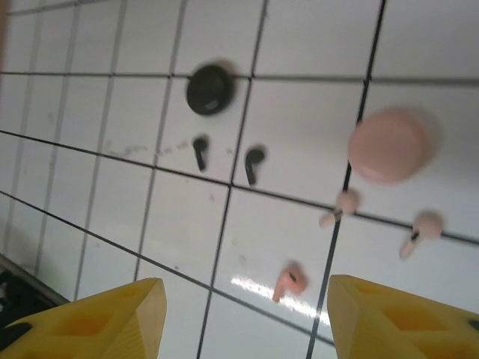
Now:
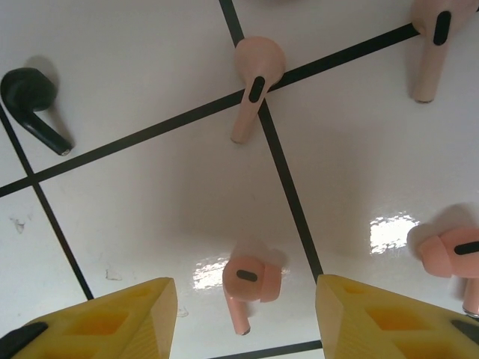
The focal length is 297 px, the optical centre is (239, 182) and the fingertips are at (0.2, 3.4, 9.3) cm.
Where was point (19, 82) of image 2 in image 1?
[254, 152]
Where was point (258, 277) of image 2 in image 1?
[296, 280]
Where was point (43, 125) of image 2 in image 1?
[251, 170]
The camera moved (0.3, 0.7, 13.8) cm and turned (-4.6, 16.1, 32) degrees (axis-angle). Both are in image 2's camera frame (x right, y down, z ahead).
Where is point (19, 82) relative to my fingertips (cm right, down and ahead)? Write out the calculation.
Same point in image 1: (254, 152)
Lens distortion: small
Corrected for the turn = (254, 152) rotated by (4.6, -16.1, -32) degrees = (147, 147)
Shift in x = 147 − 19 = 128 px
Pixels from centre = 147 − 239 = -92 px
Depth = (focal length × move right − pixels from centre × move ahead) / shift = (297 × 0.3 − (-92) × 13.8) / 128 = (89.1 − (-1269.6)) / 128 = 1358.7 / 128 = 10.6 cm
Right of the camera ≈ -8.0 cm
Down from the camera ≈ -3.6 cm
From the fingertips = (right, down, depth) − fingertips = (-8.0, -3.6, 10.6) − (0.2, 3.4, 9.3) = (-8.2, -7.0, 1.3) cm
Is that point where the fingertips would close? no
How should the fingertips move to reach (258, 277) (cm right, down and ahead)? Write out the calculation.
Same point in image 1: (296, 280)
Lens distortion: small
Corrected for the turn = (296, 280) rotated by (4.6, -16.1, -32) degrees = (250, 232)
Shift in y = 232 − 277 = -45 px
Pixels from centre = 232 − 182 = 50 px
Depth = (focal length × move down − pixels from centre × move ahead) / shift = (297 × 0.7 − 50 × 13.8) / (-45) = (207.9 − 690) / (-45) = -482.1 / (-45) = 10.7 cm
Right of the camera = (x − centre x) × depth / focal length = (258 − 239) × 10.7 / 297 = 0.7 cm
Down from the camera = (y − centre y) × depth / focal length = (277 − 182) × 10.7 / 297 = 3.4 cm
From the fingertips = (right, down, depth) − fingertips = (0.7, 3.4, 10.7) − (0.2, 3.4, 9.3) = (0.5, 0.0, 1.4) cm
Is that point where the fingertips would close? maybe
